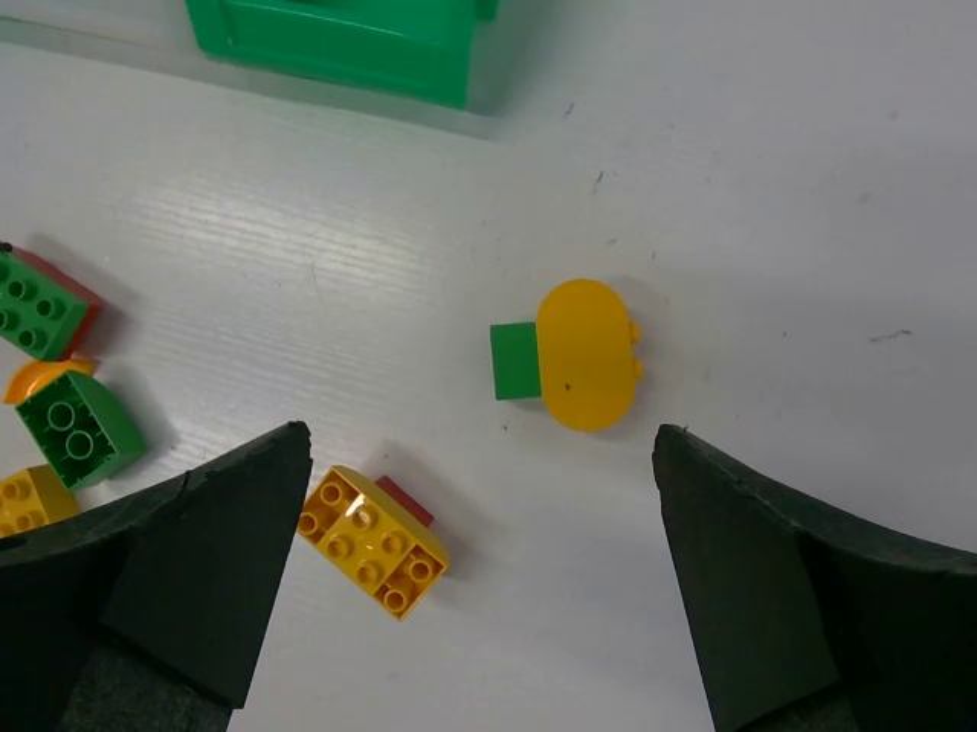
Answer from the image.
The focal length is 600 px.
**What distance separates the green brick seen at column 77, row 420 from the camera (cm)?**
27.2

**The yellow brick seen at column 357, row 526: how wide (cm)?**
3.5

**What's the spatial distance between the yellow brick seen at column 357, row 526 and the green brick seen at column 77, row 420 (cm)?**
14.4

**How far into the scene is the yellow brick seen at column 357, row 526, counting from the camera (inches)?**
9.7

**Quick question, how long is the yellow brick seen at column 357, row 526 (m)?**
0.062

